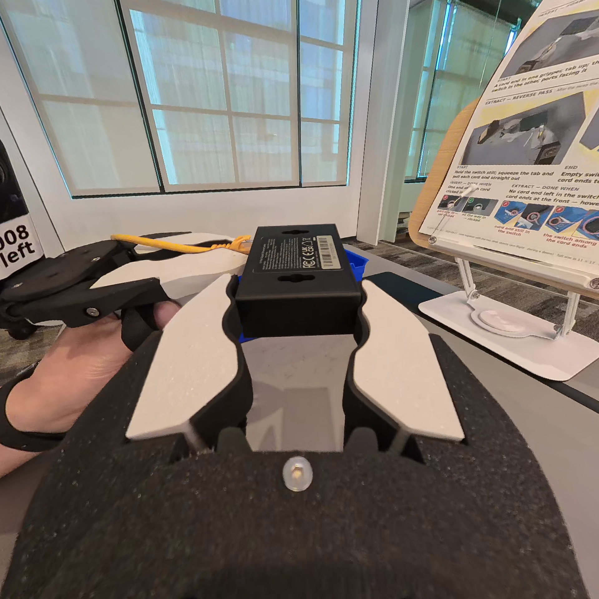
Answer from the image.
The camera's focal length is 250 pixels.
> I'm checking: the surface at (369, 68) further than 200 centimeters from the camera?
yes
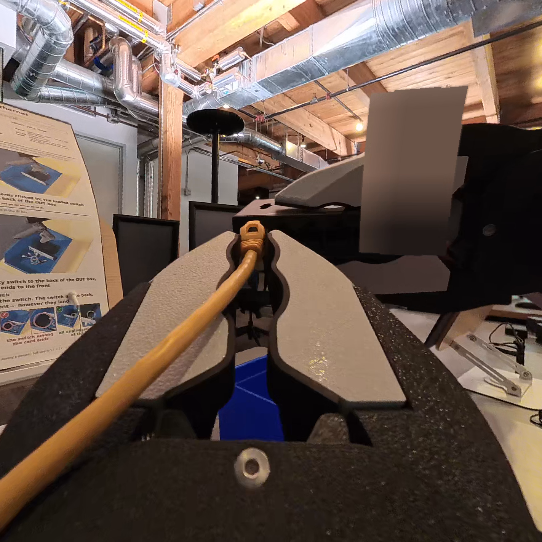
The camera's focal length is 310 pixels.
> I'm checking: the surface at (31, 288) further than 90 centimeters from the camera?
no
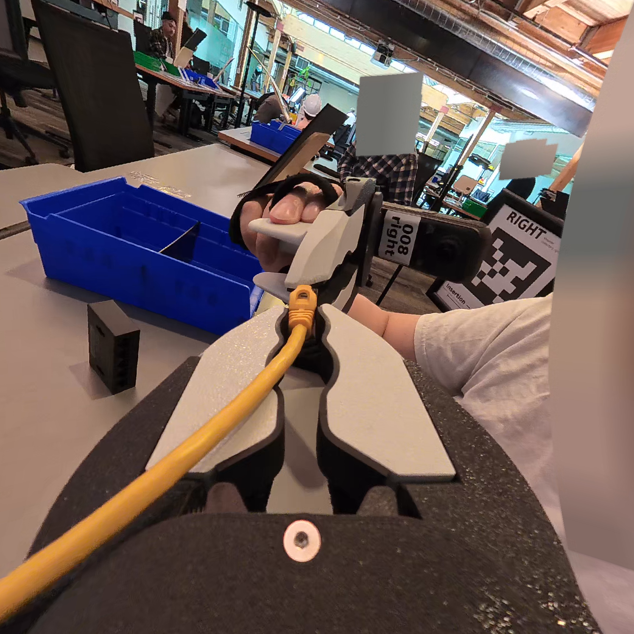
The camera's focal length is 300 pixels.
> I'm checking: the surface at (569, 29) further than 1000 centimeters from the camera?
no
